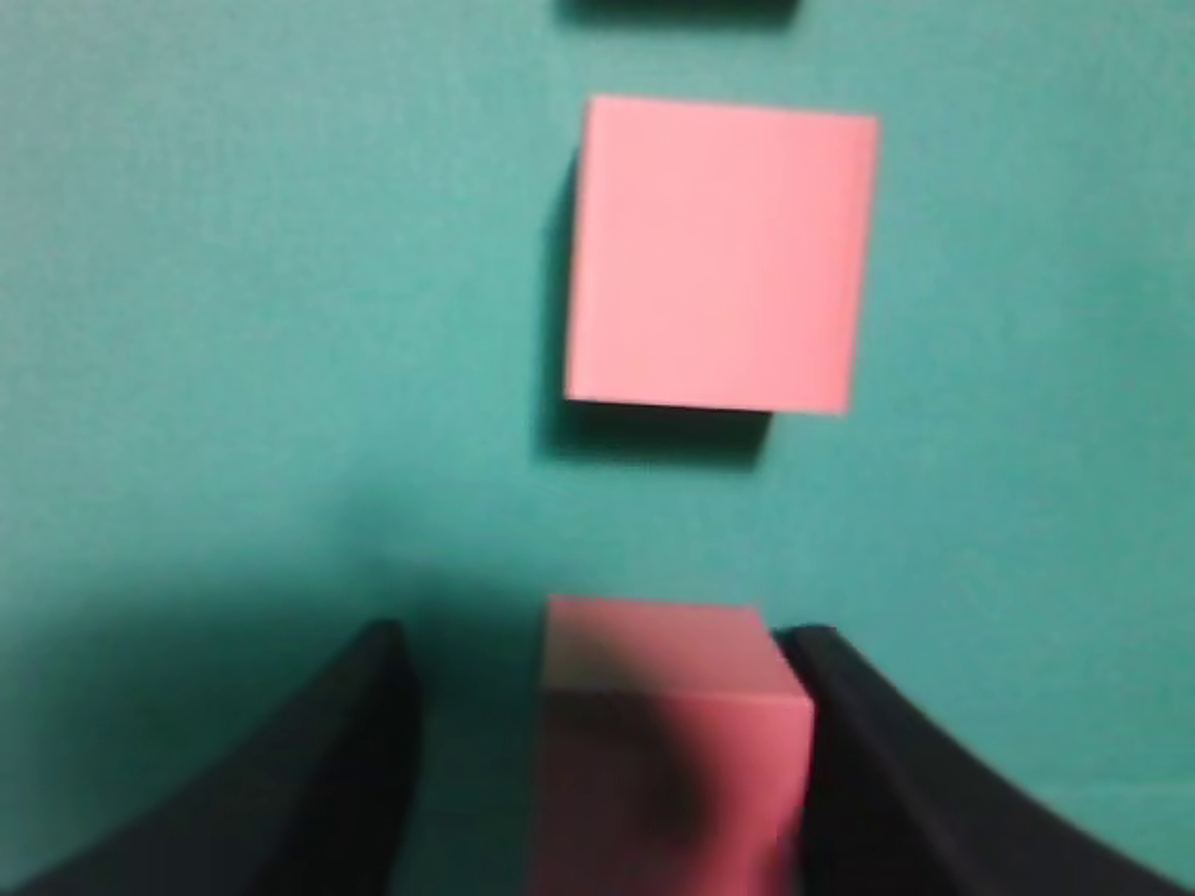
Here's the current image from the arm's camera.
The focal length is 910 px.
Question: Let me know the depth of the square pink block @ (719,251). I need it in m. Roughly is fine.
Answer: 0.10 m

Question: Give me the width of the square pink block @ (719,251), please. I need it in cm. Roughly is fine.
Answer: 3 cm

